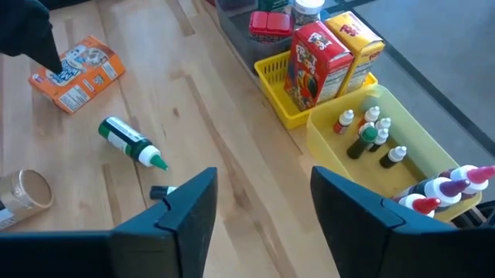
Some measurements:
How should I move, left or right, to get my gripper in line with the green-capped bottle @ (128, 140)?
Left.
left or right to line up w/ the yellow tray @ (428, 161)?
Right!
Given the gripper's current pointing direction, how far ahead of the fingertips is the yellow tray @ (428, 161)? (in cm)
I'd say 19.6 cm.
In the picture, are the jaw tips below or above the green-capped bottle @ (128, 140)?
The jaw tips appear below the green-capped bottle @ (128, 140) in the picture.
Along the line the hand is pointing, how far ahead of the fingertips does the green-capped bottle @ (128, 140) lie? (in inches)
Looks like 8.9 in.
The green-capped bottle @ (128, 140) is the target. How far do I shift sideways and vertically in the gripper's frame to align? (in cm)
Move 17.3 cm to the left and 6.9 cm down.
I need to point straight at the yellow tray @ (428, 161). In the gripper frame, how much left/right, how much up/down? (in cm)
The sideways and vertical offset from the gripper's axis to the yellow tray @ (428, 161) is 22.6 cm to the right and 8.6 cm down.
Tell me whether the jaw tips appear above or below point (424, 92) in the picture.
In the picture, the jaw tips are below point (424, 92).
